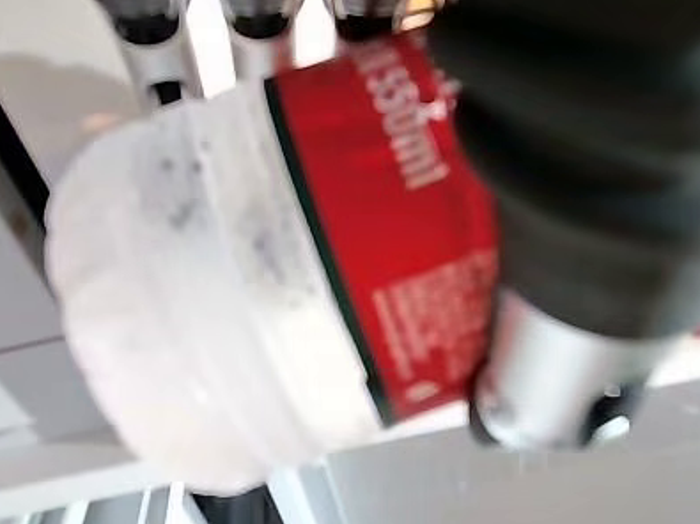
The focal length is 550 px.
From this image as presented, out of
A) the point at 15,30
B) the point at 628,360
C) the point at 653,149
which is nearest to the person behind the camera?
the point at 653,149

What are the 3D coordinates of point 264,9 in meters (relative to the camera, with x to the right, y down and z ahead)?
(-0.018, -0.053, 0.123)

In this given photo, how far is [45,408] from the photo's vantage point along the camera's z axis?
8.58 inches

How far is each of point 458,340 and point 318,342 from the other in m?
0.02

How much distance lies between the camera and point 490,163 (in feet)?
0.21

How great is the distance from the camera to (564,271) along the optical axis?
0.212 ft

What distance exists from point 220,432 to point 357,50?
6.5cm

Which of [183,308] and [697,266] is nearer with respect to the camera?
[697,266]

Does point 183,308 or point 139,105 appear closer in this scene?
point 183,308

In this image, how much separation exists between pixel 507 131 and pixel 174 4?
0.281 ft

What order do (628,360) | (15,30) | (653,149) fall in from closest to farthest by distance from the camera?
(653,149)
(628,360)
(15,30)

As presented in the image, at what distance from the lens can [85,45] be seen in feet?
0.48

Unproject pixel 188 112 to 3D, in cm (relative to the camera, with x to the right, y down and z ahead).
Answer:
(-2.6, -2.4, 9.0)

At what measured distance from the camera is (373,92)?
82mm

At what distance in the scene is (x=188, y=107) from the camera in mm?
91

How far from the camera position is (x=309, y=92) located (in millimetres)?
84

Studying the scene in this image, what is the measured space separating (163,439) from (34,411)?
0.17 meters

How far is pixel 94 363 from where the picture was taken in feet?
0.28

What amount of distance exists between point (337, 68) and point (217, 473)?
6.8 cm

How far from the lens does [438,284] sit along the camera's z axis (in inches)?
3.13

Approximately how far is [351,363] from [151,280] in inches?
1.26

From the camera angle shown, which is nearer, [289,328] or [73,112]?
[289,328]

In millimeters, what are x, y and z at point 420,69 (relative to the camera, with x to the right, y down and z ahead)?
(10, -27, 83)
